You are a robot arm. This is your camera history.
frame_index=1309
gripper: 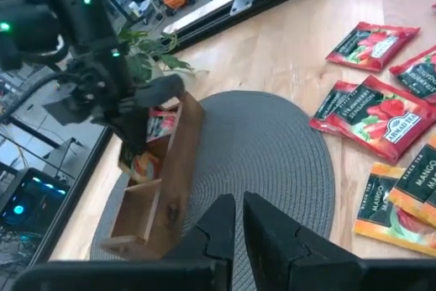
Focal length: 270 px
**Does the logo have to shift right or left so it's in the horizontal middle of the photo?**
left

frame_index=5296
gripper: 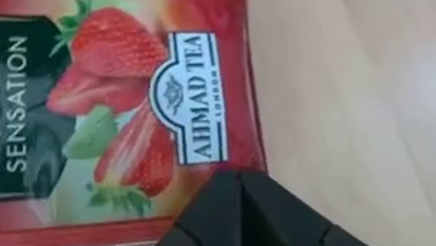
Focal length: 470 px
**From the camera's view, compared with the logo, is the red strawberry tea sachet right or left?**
left

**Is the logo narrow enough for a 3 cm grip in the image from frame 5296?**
yes

